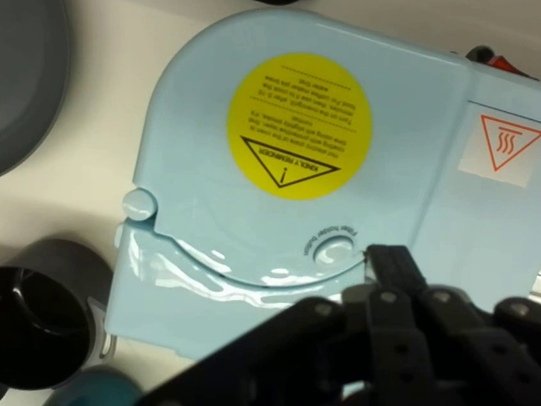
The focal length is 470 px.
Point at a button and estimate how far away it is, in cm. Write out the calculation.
Pixel: (335, 249)
Edge pixels: (314, 258), (353, 243)
Size in pixels = √((353 - 314)² + (258 - 243)²) = 42 px
True size ≈ 1.9 cm
Distance = focal length × true size / size in pixels = 470 × 1.9 / 42 = 21.3 cm
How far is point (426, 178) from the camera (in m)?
0.217
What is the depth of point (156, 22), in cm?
38.9
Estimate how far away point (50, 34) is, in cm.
38.7
